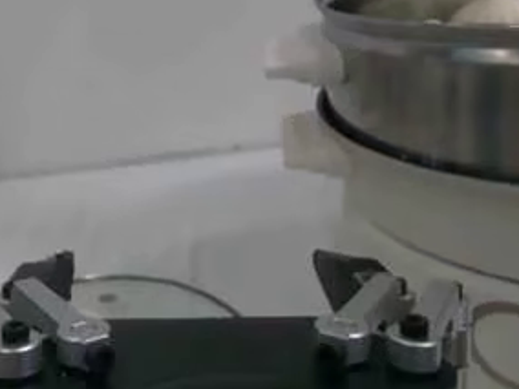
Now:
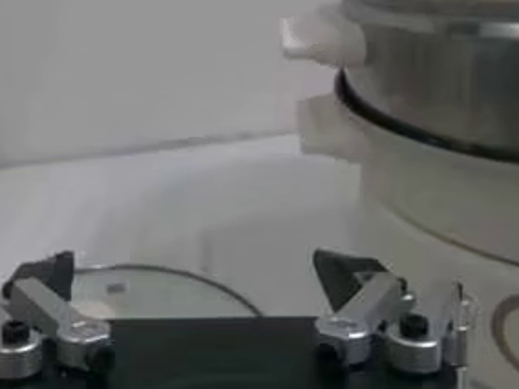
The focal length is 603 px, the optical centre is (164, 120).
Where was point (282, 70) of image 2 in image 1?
[264, 87]
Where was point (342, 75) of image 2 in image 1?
[324, 94]
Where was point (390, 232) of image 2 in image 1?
[369, 244]
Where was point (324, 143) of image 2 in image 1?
[306, 159]
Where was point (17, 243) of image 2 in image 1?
[12, 253]
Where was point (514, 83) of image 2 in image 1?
[477, 104]
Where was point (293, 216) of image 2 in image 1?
[280, 227]
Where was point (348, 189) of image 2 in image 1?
[334, 200]
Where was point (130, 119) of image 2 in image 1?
[123, 132]
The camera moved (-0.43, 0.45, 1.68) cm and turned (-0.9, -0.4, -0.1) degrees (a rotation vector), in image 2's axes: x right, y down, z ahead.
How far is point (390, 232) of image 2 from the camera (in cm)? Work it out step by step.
Same point in image 1: (369, 244)
Lens distortion: small
With the camera's turn undone = (369, 244) rotated by (0.9, 0.4, 0.1) degrees = (373, 235)
Disparity in x = 373 - 390 = -17 px
Pixels from centre = 373 - 164 = 209 px
Depth = (focal length * move right - pixels from centre * move ahead) / disparity = (603 * (-0.43) - 209 * 1.68) / (-17) = (-259.29 - 351.12) / (-17) = -610.41 / (-17) = 35.9 cm
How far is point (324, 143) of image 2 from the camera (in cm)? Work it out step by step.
Same point in image 1: (306, 159)
Lens distortion: small
With the camera's turn undone = (306, 159) rotated by (0.9, 0.4, 0.1) degrees = (310, 150)
Disparity in x = 310 - 324 = -14 px
Pixels from centre = 310 - 164 = 146 px
Depth = (focal length * move right - pixels from centre * move ahead) / disparity = (603 * (-0.43) - 146 * 1.68) / (-14) = (-259.29 - 245.28) / (-14) = -504.57 / (-14) = 36.0 cm
